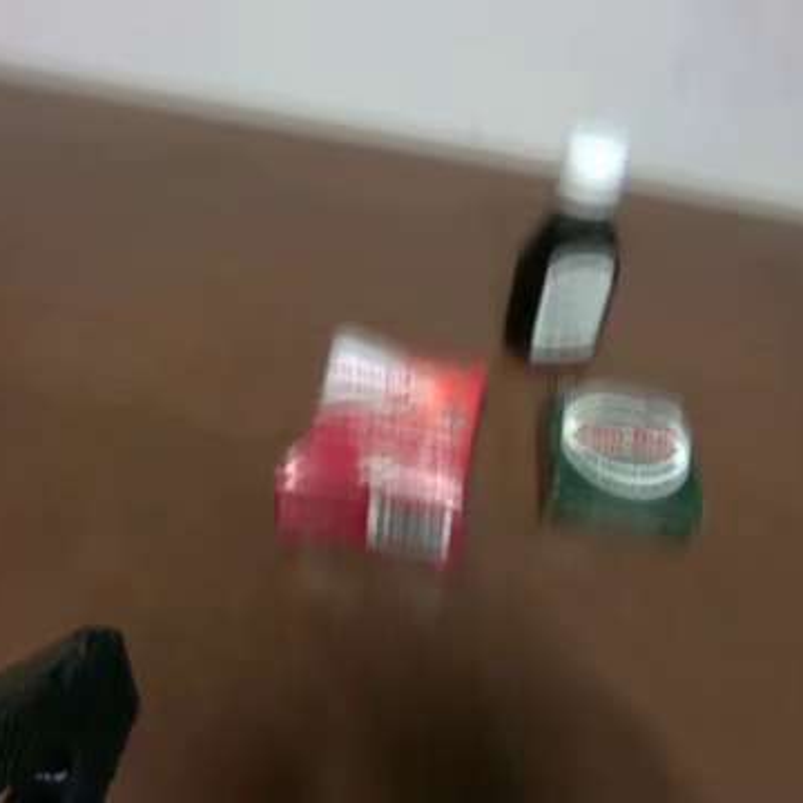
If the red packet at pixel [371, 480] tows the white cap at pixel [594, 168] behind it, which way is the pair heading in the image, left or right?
left

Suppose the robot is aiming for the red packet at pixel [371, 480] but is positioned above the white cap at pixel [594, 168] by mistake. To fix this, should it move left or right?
left

